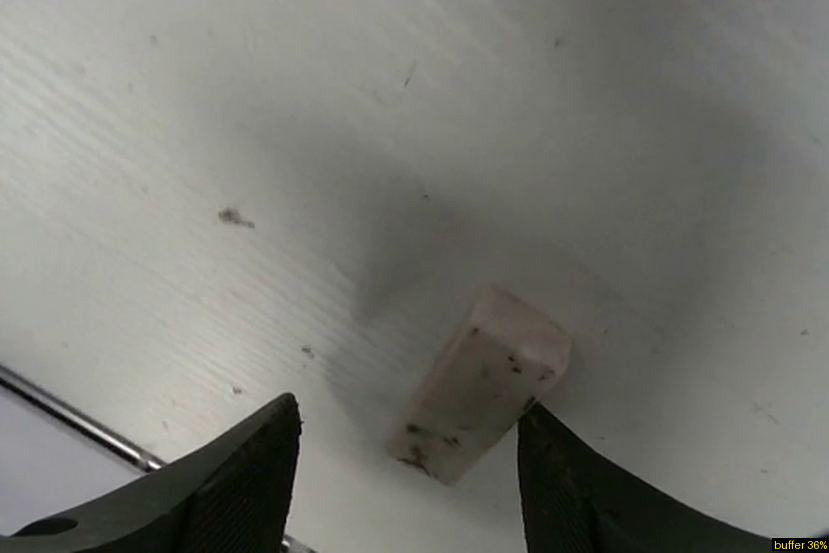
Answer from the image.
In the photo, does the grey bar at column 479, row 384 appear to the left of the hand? No.
